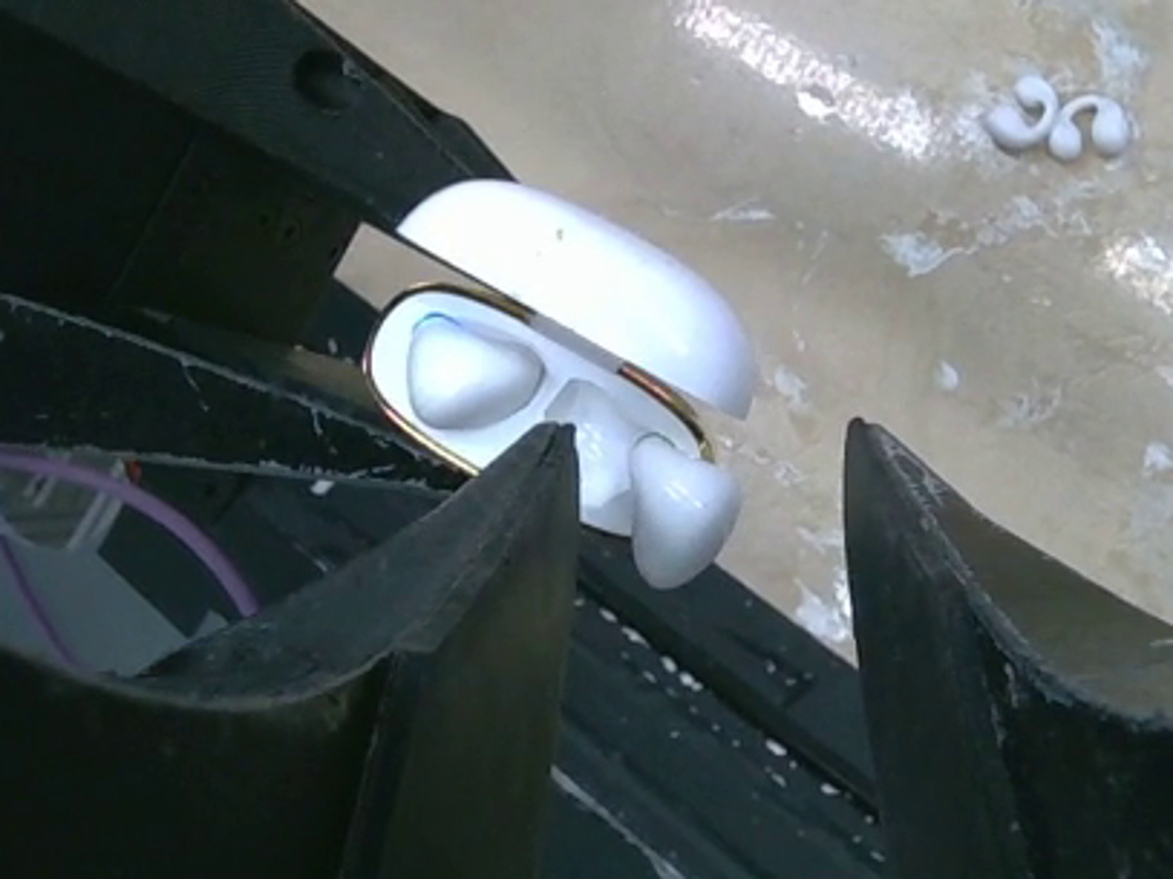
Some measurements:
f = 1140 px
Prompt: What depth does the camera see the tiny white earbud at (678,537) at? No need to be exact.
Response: 14 centimeters.

